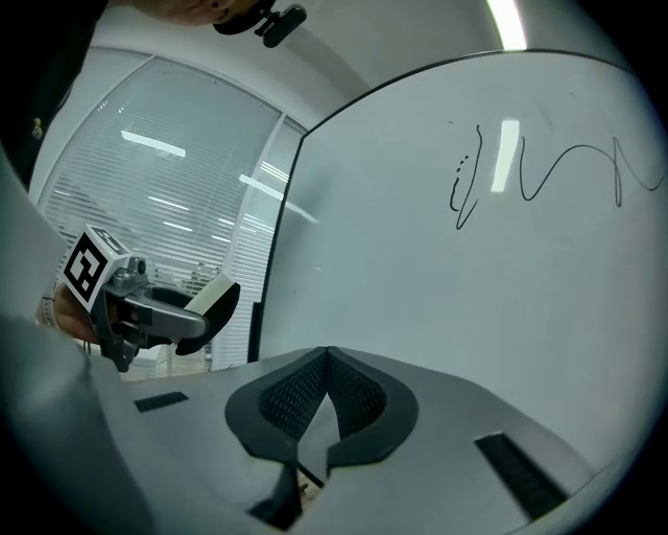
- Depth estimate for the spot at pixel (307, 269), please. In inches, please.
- about 11.7 in
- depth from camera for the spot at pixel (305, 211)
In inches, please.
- about 13.5 in
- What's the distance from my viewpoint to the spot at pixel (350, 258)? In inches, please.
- about 9.3 in
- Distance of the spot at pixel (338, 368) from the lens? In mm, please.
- about 84 mm
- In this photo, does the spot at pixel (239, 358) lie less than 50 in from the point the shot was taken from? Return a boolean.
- true
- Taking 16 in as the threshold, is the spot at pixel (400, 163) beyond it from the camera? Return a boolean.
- false
